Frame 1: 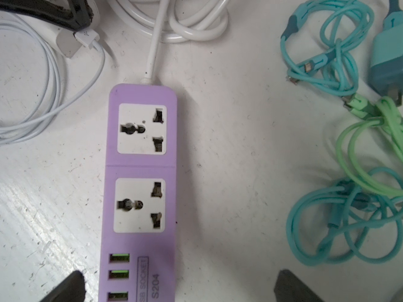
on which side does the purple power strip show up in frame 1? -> left
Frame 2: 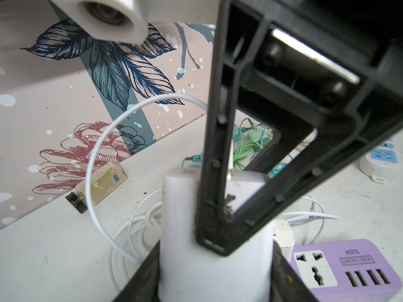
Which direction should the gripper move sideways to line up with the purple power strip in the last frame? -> right
